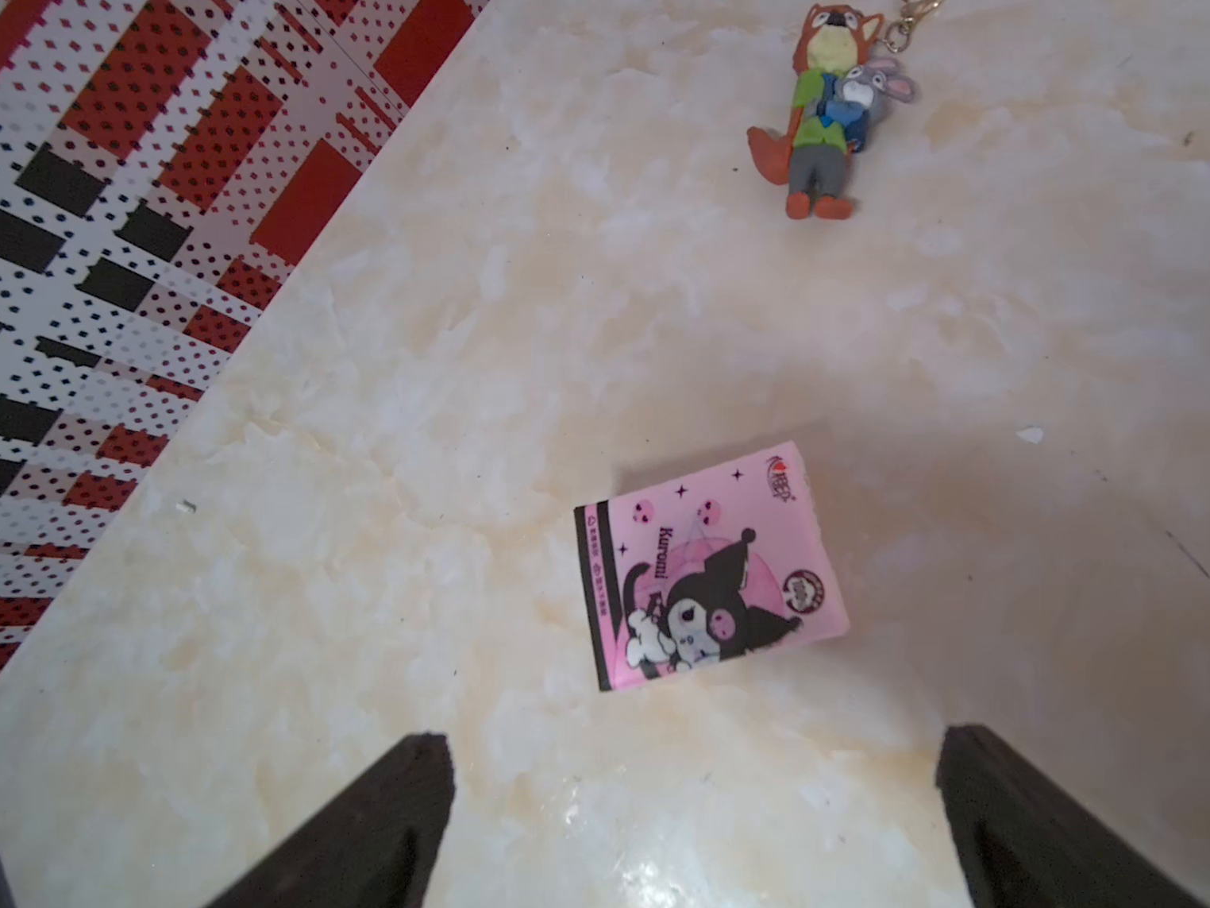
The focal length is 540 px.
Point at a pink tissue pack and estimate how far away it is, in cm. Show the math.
Position in the image: (702, 554)
Opposite edges: (585, 596), (820, 537)
Apparent size = sqrt((820 - 585)^2 + (596 - 537)^2) = 242 px
Actual size ≈ 7.1 cm
Distance = focal length * actual size / apparent size = 540 * 7.1 / 242 = 15.8 cm
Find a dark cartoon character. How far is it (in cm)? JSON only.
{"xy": [707, 627], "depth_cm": 15.0}
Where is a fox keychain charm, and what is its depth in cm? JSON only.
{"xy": [850, 81], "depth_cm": 19.4}
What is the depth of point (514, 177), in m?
0.250
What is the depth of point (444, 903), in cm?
17.9
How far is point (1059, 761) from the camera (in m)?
0.144
